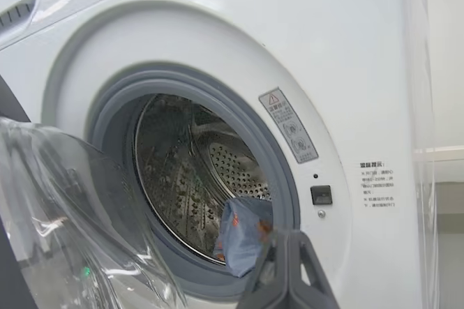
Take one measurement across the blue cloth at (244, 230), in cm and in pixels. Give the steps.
Actual span ≈ 12.4 cm
Edge pixels: (234, 275), (252, 197)
Apparent span = √((252 − 234)² + (275 − 197)²) = 80 px
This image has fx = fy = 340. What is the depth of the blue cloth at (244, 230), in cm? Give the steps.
Depth = focal length × actual span / apparent span = 340 × 12.4 / 80 = 52.7 cm
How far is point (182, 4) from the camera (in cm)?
32.3
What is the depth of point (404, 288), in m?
0.34
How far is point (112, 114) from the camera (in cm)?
43.2
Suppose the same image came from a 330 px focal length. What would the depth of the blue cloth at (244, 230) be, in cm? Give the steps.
Depth = focal length × actual span / apparent span = 330 × 12.4 / 80 = 51.1 cm
